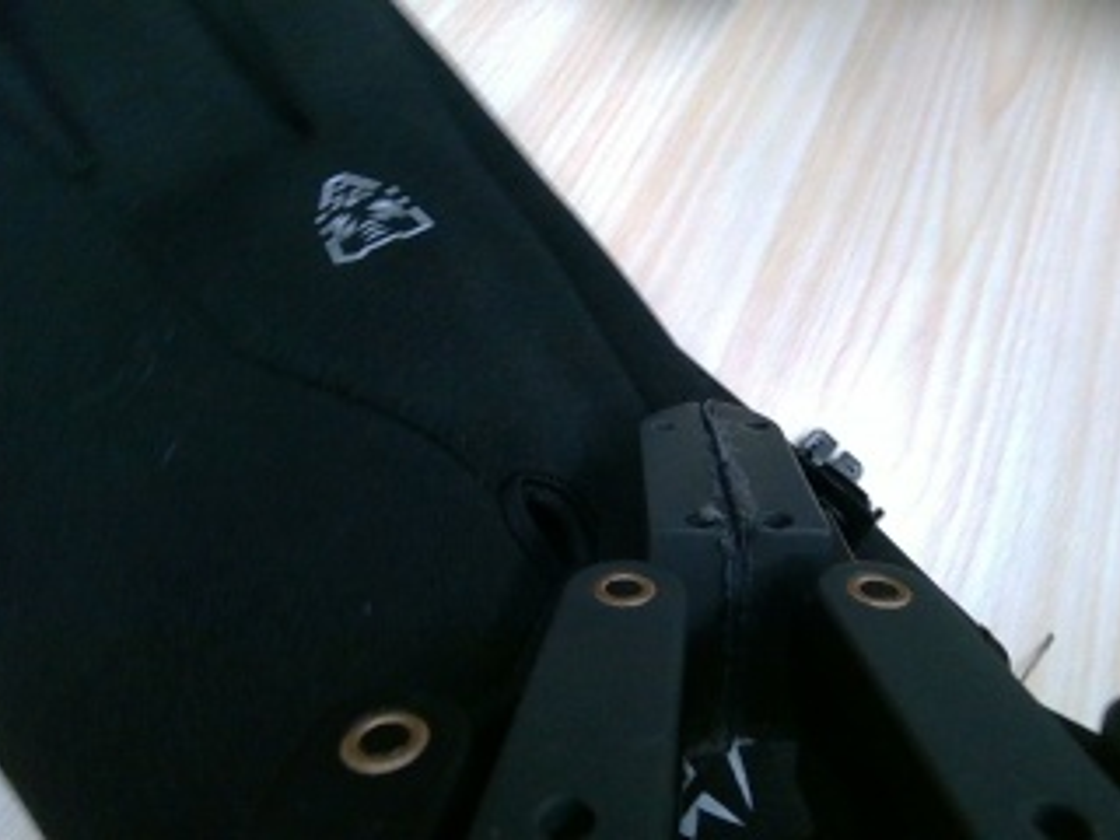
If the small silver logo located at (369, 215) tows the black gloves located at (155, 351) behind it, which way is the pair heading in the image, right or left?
right

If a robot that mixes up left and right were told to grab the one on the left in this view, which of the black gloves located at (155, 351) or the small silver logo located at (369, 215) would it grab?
the small silver logo

